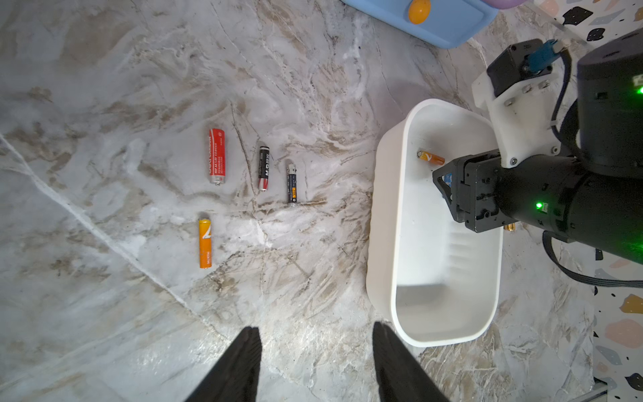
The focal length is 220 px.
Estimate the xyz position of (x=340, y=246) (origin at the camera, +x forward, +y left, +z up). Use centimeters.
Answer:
(27.1, -2.7, -4.2)

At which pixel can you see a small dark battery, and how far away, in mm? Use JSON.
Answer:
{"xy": [291, 184], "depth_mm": 243}

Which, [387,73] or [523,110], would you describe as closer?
[523,110]

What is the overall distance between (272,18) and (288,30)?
0.061 ft

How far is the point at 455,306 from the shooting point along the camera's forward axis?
11.81 inches

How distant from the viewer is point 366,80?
28.7 cm

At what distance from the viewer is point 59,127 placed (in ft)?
0.590

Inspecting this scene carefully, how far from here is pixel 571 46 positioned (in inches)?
18.76

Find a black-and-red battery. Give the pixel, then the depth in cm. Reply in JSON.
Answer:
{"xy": [263, 168], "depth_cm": 23.1}

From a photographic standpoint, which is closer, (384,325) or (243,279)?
(384,325)

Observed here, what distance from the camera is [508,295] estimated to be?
390 mm

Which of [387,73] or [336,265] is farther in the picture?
[387,73]

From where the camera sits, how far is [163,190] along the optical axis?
20.6cm

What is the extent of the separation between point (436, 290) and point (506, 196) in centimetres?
17.3

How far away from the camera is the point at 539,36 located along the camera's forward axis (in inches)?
17.01

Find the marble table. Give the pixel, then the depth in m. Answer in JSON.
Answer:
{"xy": [104, 314], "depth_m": 0.189}

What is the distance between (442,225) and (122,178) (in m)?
0.377

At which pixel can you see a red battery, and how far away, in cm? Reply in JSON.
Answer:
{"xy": [217, 156], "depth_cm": 21.2}

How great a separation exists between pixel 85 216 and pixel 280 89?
0.677 ft

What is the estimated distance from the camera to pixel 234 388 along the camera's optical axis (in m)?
0.068

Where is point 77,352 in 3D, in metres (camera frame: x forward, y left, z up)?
(0.183, 0.196, -0.109)
